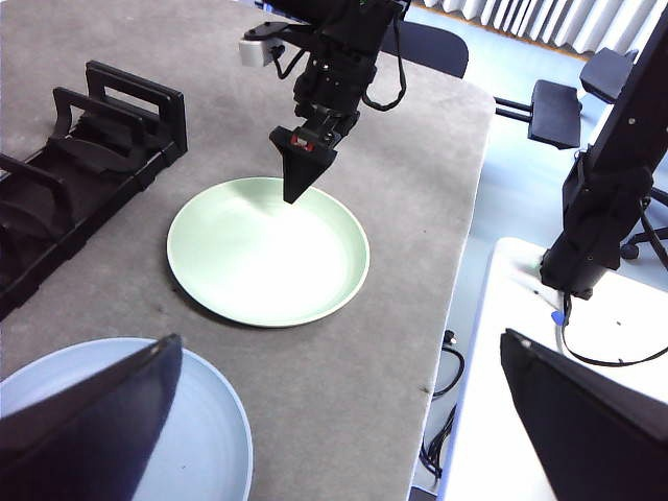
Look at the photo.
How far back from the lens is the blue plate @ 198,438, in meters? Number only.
0.359
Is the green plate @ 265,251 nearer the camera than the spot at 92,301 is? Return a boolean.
False
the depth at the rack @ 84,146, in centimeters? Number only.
52.1
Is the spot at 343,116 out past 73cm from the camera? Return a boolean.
False
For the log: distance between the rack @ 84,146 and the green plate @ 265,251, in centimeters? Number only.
23.3
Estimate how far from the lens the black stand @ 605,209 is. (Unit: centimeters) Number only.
45.7
